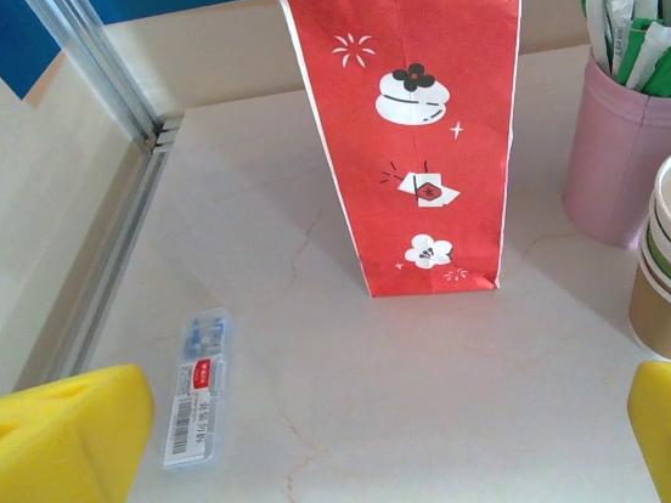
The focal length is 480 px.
To approach the cup from its side facing away from the gripper, should you come in from the left or right, in the camera's view?
right
To wedge a folded napkin into the gap between the small packet at (192, 441) and the cup, which side of the cup should it go against, from the camera's view: right or left?
left
